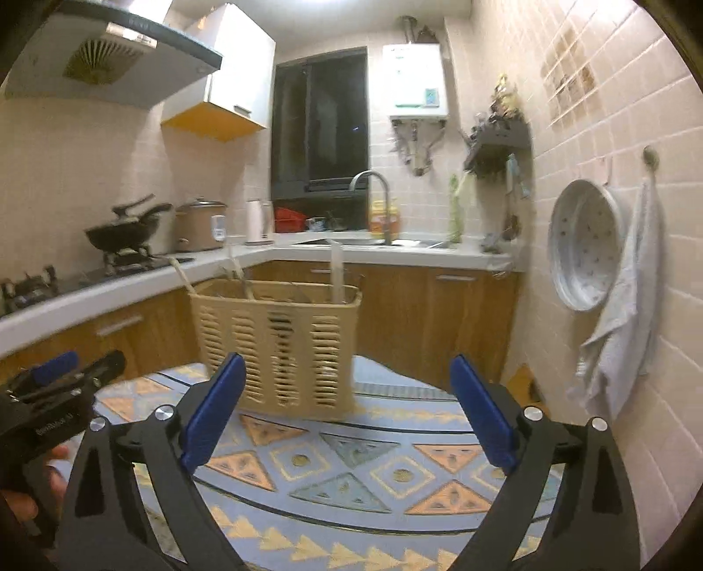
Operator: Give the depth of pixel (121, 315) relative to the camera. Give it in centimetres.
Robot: About 47.6 centimetres.
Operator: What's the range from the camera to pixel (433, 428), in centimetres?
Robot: About 27.1 centimetres.
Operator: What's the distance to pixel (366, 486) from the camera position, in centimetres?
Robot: About 19.8 centimetres.
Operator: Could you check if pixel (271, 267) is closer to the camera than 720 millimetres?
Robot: No.
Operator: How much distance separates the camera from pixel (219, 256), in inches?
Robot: About 36.2 inches.
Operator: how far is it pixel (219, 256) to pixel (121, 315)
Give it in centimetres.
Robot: About 48.4 centimetres.
